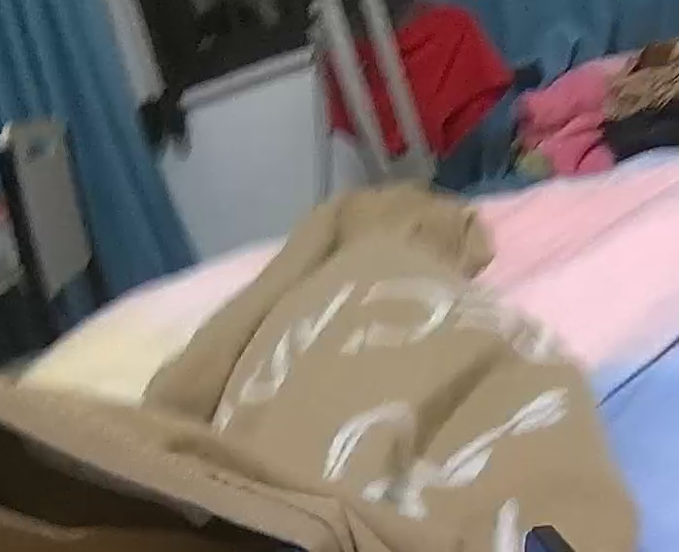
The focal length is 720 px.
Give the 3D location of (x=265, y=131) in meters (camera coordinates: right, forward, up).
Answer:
(-0.194, 1.842, 0.374)

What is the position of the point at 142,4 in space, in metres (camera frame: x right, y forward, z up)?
(-0.575, 1.928, 0.787)

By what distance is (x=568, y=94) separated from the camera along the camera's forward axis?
4.633 feet

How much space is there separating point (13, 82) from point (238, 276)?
155.7cm

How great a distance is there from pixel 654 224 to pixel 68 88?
169.1 cm

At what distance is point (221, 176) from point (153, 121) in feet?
0.785

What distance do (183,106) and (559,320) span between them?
163.9cm

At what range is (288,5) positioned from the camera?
1.874m

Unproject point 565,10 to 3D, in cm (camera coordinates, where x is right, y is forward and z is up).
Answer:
(50.1, 153.8, 62.9)

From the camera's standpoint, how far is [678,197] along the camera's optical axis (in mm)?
488

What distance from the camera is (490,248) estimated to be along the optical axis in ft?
1.731

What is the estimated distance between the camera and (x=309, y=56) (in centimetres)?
178.1

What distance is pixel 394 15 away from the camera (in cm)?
137.3

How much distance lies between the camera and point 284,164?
1854mm

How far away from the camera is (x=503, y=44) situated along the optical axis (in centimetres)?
157.6

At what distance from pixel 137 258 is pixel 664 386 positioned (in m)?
1.715

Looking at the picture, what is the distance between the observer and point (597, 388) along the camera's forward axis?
33.6 cm
